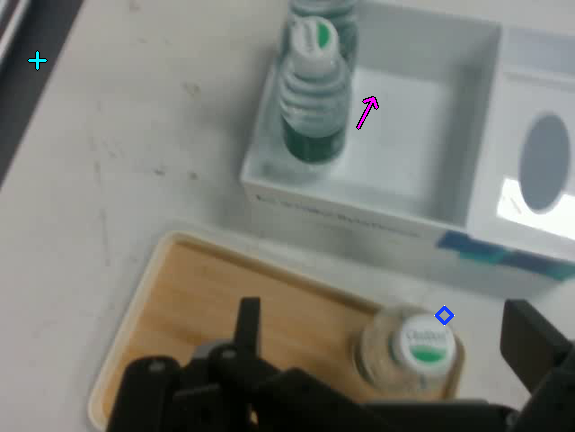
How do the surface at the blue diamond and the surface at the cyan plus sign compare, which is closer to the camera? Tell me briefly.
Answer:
The surface at the blue diamond, I think.
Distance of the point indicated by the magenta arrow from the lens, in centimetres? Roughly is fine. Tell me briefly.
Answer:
Roughly 56 cm.
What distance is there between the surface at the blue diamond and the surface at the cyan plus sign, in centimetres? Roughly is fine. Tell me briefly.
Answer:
~50 cm
